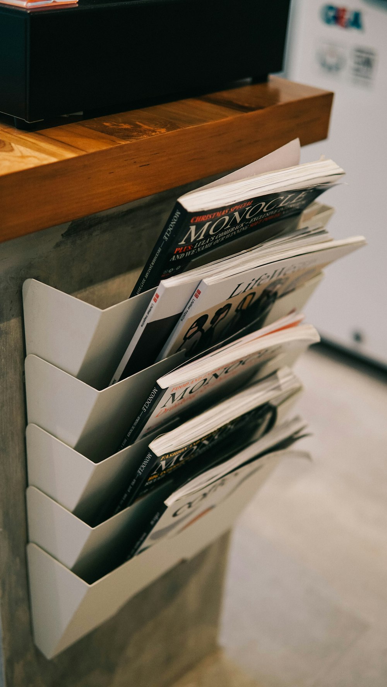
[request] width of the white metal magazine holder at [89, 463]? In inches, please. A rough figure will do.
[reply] 13
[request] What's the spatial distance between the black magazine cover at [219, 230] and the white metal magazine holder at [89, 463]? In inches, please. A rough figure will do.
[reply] 13
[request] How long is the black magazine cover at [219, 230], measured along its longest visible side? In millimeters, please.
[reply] 268
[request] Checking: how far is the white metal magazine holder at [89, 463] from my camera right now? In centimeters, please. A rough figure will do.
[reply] 124
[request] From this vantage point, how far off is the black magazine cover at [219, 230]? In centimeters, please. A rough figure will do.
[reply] 120
